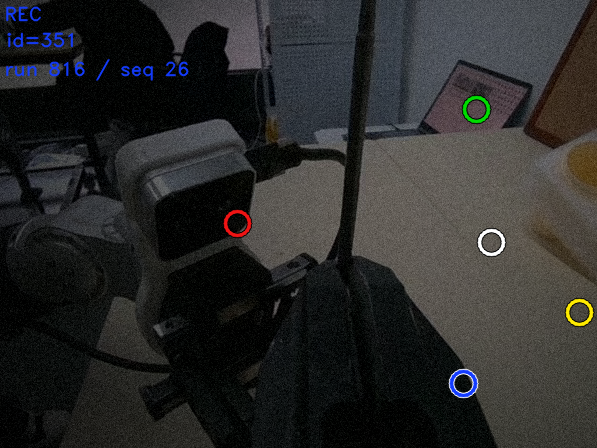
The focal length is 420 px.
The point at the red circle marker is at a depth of 7.1 inches.
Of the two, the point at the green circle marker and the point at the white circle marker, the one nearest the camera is the point at the white circle marker.
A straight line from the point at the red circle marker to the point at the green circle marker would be 41.1 inches long.
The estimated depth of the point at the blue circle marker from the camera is 2.4 inches.
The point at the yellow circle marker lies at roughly 14.7 inches from the camera.
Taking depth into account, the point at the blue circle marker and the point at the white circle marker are 17.7 inches apart.
